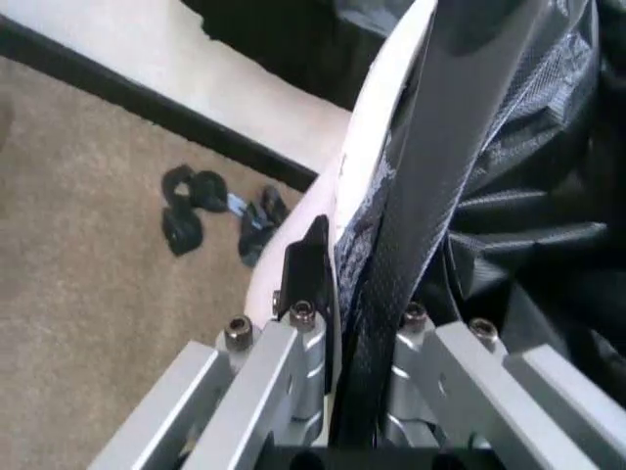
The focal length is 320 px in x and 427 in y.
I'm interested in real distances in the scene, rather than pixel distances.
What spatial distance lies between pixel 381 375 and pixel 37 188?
19.71 inches

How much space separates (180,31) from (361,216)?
0.417 m

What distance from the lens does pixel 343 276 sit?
0.105 meters

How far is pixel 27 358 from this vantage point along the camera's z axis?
359mm

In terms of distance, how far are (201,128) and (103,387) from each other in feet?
1.070

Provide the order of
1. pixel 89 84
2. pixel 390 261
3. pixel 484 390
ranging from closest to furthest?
pixel 484 390 < pixel 390 261 < pixel 89 84

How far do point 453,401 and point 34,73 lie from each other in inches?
23.41

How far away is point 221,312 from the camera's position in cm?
51.3

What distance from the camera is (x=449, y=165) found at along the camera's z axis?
0.301 ft

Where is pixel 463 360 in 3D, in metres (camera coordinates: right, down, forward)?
(0.033, 0.020, 0.069)

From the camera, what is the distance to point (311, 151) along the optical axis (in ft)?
1.959

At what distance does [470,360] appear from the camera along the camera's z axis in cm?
6.9

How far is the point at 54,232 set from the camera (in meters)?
0.406

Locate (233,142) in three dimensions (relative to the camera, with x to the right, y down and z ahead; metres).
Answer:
(-0.143, -0.129, 0.568)

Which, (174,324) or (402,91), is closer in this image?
(402,91)

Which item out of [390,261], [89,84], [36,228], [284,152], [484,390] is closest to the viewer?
[484,390]

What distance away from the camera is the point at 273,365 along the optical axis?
7.0 centimetres

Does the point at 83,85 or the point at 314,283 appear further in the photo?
the point at 83,85

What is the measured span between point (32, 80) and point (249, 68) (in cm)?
30.2

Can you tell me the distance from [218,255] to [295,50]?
0.284 meters

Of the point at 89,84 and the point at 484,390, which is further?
the point at 89,84

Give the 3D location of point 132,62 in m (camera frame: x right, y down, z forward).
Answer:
(-0.257, -0.188, 0.445)

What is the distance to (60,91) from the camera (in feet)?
1.480
